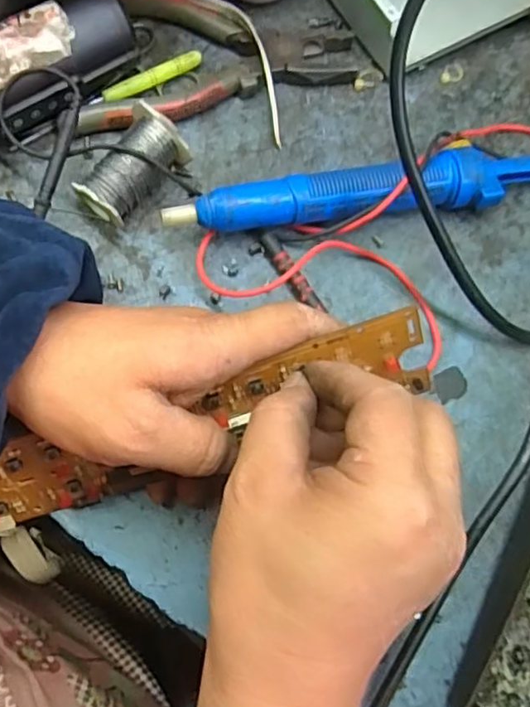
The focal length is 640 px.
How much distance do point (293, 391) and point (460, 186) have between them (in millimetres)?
191

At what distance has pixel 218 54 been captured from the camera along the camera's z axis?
0.428m

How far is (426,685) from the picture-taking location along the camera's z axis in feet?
1.031

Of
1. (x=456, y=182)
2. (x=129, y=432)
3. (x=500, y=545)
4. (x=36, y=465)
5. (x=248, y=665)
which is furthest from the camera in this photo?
(x=456, y=182)

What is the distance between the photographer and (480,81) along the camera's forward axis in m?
0.445

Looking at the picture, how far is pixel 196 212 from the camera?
357mm

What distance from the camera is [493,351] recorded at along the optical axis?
381mm

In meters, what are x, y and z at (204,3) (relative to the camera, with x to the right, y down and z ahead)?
(-0.041, -0.225, 0.415)

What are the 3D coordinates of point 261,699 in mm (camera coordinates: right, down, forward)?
(-2, 118, 218)

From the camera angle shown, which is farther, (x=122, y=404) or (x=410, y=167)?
(x=410, y=167)

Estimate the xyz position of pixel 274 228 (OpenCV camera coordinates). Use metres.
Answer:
(0.003, -0.073, 0.381)

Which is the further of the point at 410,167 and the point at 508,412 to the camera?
the point at 508,412

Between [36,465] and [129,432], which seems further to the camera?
[36,465]

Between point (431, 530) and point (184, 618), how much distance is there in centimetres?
15.2

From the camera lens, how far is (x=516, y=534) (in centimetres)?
34.4

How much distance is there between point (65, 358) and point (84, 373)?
0.033 feet

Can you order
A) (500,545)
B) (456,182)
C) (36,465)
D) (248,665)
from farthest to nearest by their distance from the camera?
(456,182)
(500,545)
(36,465)
(248,665)

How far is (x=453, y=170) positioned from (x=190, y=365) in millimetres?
218

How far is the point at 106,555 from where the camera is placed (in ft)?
1.031

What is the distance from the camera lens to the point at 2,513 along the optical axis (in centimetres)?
30.8

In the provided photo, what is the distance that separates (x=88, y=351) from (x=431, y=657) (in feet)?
0.731

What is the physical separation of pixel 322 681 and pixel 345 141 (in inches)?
12.46

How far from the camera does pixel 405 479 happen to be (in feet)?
0.706
